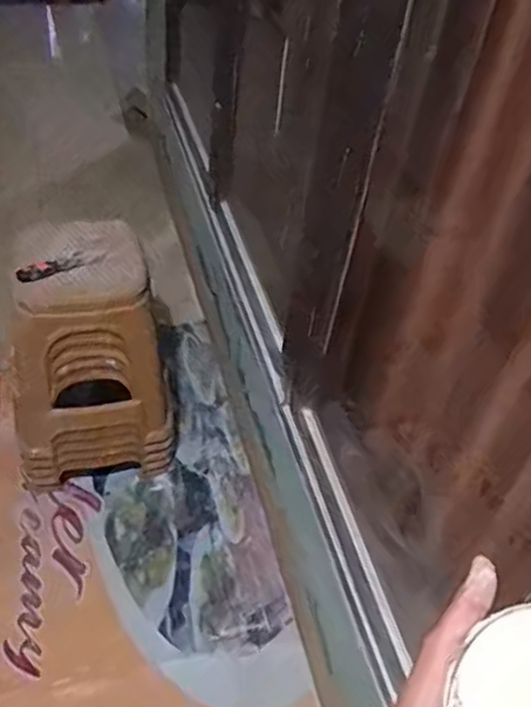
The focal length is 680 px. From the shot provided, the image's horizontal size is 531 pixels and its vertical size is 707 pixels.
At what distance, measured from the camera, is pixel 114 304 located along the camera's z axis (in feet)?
4.53

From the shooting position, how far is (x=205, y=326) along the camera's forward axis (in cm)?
218.1

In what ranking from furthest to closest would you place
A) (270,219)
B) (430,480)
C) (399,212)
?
1. (270,219)
2. (430,480)
3. (399,212)

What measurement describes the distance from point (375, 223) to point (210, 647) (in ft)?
3.15

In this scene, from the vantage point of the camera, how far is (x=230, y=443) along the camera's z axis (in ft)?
6.04

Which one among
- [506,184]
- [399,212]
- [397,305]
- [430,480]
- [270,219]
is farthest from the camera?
[270,219]

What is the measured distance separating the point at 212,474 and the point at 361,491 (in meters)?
0.41

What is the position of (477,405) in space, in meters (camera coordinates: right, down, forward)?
(0.338, 0.081, 1.083)

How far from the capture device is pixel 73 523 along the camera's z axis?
5.321ft

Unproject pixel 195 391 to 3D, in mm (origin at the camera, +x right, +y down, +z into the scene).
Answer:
(-202, 106, 1939)

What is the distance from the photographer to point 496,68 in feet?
3.07

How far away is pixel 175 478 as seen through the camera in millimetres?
1755

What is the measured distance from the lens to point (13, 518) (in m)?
1.59

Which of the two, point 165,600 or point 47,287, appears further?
point 165,600

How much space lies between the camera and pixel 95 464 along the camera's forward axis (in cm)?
164.2

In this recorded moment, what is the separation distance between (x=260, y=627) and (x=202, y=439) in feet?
1.69

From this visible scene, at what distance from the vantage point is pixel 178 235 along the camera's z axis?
2.19m

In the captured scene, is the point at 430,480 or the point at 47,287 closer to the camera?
the point at 47,287

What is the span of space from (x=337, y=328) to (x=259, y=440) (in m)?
0.55

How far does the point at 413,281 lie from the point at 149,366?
604 mm

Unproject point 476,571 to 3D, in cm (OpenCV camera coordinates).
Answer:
(13.0, 13.4, 42.6)

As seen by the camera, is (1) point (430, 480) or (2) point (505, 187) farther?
(1) point (430, 480)

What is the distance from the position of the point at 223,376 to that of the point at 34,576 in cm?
72.0
